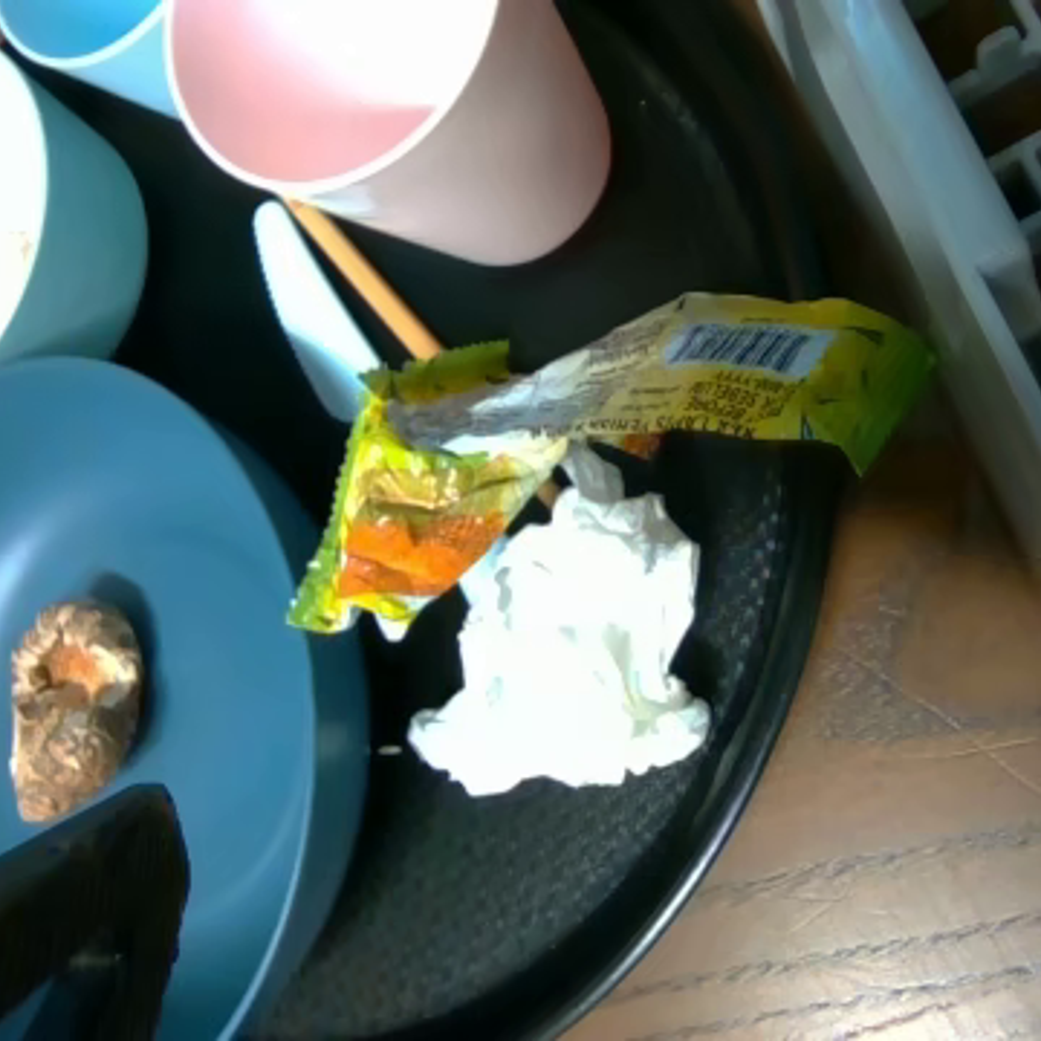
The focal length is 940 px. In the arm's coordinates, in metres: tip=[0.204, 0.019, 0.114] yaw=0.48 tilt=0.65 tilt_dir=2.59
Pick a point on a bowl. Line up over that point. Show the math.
Bowl: at (56, 490)
Spot straight below the gripper: (867, 735)
Error right in the picture ≈ -0.243 m
Error up in the picture ≈ 0.066 m
Picture right, in the arm's axes = (cos(yaw), sin(yaw)) = (cos(0.48), sin(0.48)) = (0.887, 0.462)
Picture up, in the arm's axes = (-sin(yaw), cos(yaw)) = (-0.462, 0.887)
Move = error right * picture right + error up * picture up = -0.243 * (0.887, 0.462) + 0.066 * (-0.462, 0.887) = (-0.246, -0.054) m
Target = tip + move = (0.204, 0.019) + (-0.246, -0.054) = (-0.042, -0.035) m
Distance to move = sqrt((-0.246)^2 + (-0.054)^2) = 0.252 m
Lined up to begin with (within 0.02 m)? 0.252 >= 0.02, so no
